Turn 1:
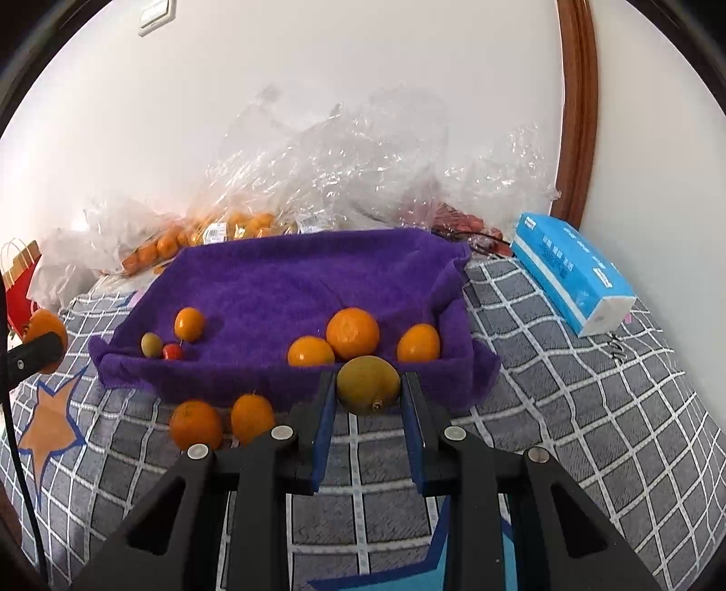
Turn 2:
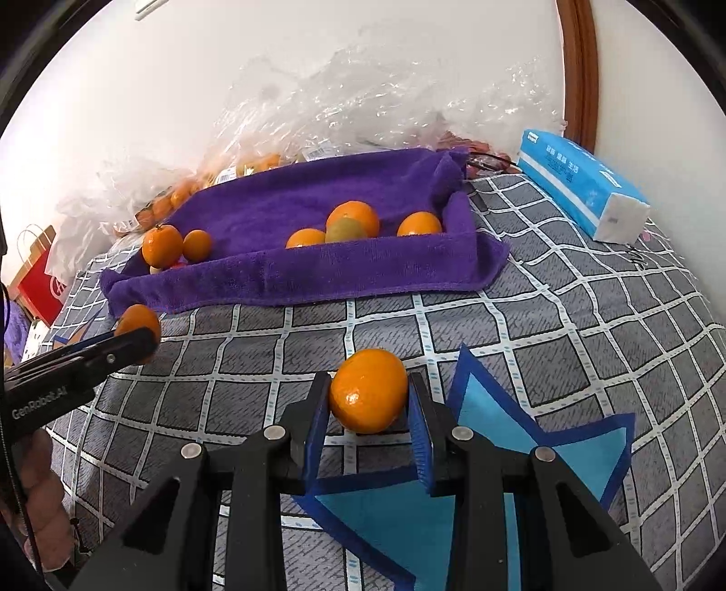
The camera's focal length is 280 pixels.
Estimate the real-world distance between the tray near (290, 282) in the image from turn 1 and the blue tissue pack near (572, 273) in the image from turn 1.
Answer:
30.0 cm
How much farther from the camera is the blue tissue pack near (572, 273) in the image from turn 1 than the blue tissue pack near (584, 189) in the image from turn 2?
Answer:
3.9 cm
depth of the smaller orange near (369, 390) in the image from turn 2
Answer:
10.3 cm
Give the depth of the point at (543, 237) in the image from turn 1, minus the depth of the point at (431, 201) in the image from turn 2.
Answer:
5.5 cm
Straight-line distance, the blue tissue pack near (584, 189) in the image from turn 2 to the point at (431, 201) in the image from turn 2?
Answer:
15.3 cm
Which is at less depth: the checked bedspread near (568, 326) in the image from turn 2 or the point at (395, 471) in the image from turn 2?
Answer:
the point at (395, 471) in the image from turn 2
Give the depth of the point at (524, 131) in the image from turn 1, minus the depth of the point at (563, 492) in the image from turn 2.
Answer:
28.3 cm
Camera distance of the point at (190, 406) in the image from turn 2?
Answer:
13.7 cm
